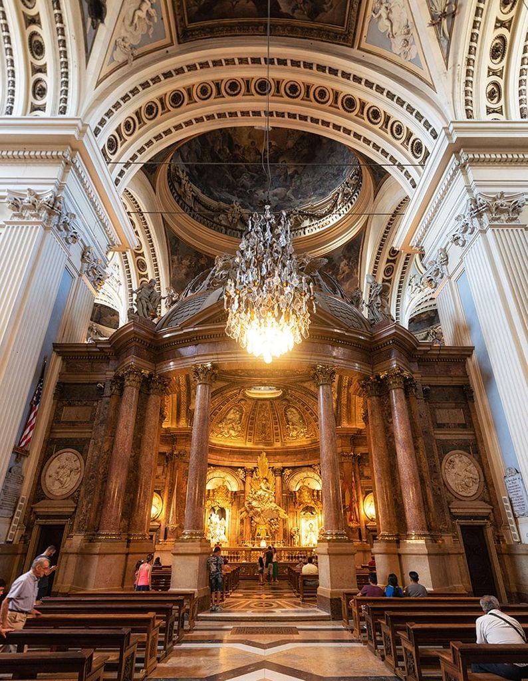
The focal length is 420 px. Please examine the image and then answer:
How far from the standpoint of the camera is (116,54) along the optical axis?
12.7 metres

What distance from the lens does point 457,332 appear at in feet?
41.5

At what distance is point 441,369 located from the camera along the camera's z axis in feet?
40.3

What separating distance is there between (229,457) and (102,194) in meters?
12.0

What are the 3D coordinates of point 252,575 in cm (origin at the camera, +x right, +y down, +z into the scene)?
(-46, 939, 1684)

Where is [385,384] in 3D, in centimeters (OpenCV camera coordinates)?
(345, 126, 1198)

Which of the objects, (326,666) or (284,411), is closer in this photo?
(326,666)

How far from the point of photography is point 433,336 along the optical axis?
66.8 feet

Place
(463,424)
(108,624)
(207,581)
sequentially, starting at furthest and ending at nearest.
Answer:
(463,424) → (207,581) → (108,624)

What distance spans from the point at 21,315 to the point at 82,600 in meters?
6.32

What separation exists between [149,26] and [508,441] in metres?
15.5

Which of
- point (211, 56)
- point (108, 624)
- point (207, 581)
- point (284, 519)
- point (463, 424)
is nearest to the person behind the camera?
point (108, 624)

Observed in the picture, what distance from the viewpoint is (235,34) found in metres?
13.9

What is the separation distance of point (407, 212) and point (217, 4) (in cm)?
898

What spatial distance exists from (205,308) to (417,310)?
16.1 metres

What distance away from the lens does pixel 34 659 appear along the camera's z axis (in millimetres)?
3078

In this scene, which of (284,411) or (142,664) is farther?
(284,411)

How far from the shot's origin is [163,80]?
1387 cm

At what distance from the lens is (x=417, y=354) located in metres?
12.4

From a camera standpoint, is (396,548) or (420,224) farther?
(420,224)

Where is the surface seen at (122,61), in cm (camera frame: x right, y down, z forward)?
(-432, -852, 1289)

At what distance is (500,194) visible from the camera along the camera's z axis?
10781 mm

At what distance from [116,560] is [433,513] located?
25.4ft
